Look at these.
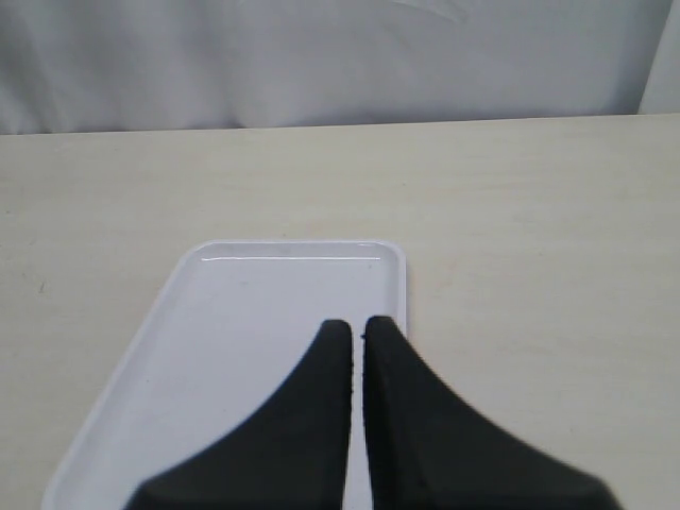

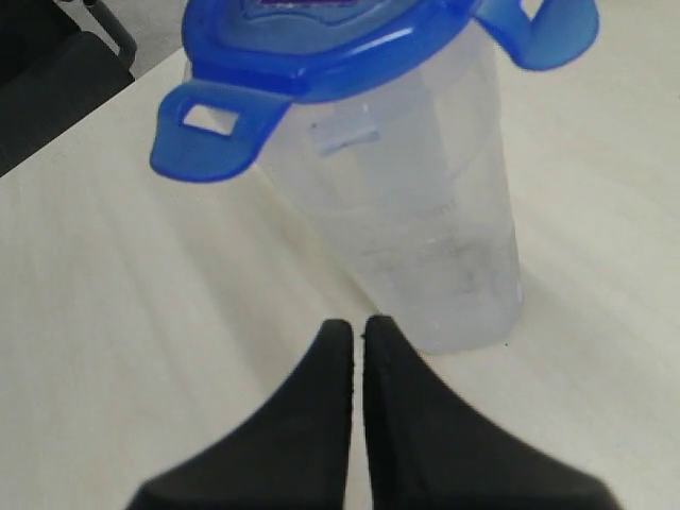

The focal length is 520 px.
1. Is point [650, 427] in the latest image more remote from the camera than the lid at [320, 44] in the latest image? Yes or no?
Yes.
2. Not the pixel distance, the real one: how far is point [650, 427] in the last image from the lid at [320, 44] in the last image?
18.9 centimeters.
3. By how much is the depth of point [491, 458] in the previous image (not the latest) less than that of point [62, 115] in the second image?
102.5 centimeters.
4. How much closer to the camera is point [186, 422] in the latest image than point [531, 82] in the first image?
35.7 centimeters.
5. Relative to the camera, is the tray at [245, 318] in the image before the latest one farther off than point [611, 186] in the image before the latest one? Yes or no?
No.
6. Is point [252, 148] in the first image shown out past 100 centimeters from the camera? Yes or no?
No.
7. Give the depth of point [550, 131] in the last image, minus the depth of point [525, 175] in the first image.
-24.3 centimeters.
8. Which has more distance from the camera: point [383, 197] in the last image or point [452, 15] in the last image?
Point [383, 197] in the last image.
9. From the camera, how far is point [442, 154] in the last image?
13.5 centimeters.
